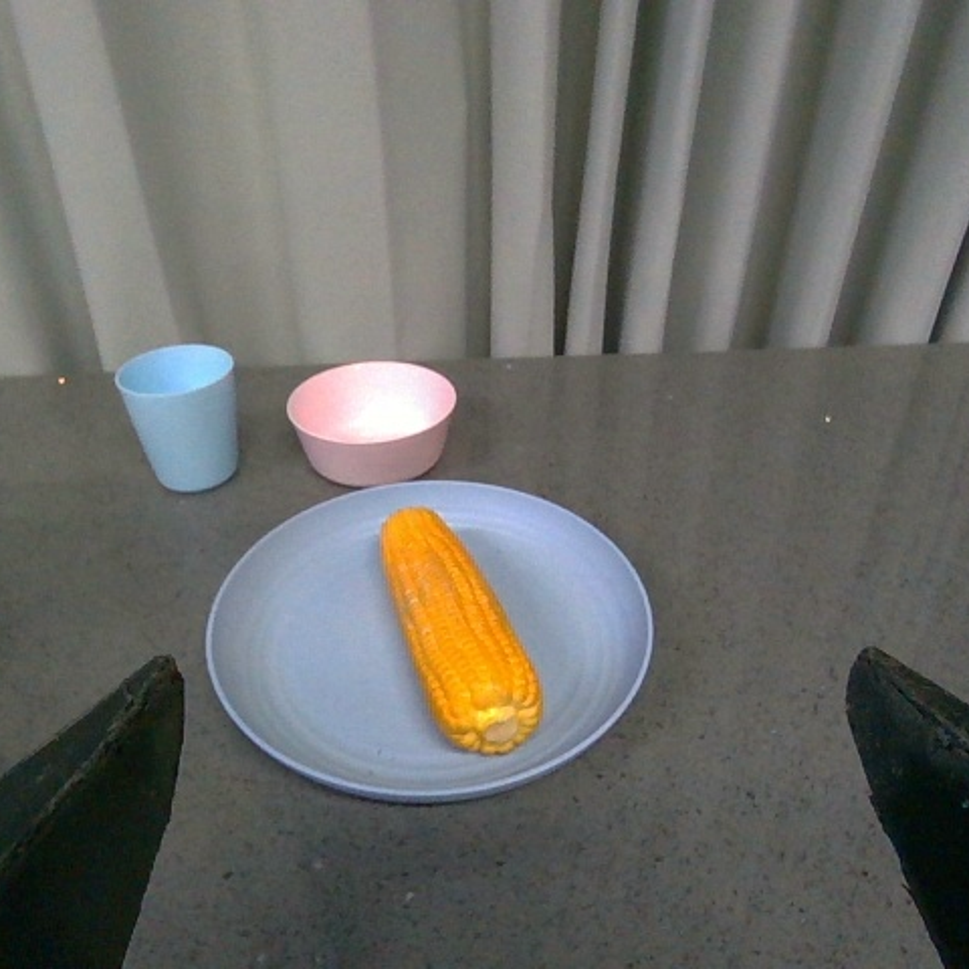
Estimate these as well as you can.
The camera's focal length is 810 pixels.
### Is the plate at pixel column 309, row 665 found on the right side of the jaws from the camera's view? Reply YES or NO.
NO

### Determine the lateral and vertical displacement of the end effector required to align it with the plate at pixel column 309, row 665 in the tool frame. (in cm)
7.8 centimetres to the left; 21.0 centimetres down

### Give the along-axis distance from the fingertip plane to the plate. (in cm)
23.4 centimetres

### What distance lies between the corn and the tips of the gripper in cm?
25.5 centimetres

